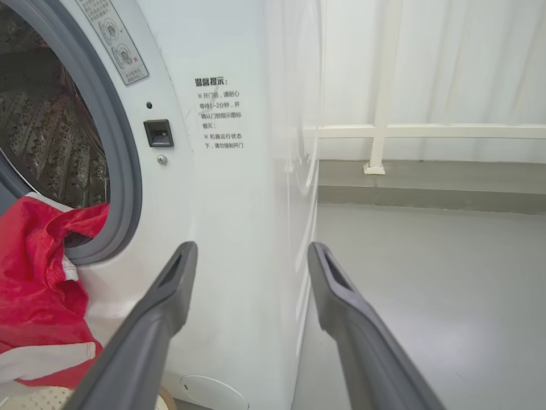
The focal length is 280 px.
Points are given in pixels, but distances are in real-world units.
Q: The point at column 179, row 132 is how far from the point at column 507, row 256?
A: Roughly 864 millimetres in a straight line.
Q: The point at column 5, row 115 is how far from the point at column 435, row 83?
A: Roughly 1144 millimetres in a straight line.
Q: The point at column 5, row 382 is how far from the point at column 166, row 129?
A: Roughly 307 millimetres in a straight line.
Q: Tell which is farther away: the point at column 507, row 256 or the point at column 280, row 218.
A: Farther: the point at column 507, row 256
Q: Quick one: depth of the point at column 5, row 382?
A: Estimated at 240 millimetres.
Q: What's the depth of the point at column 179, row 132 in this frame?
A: The camera is 208 millimetres from the point at column 179, row 132.
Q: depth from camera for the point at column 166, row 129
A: 210 millimetres from the camera.
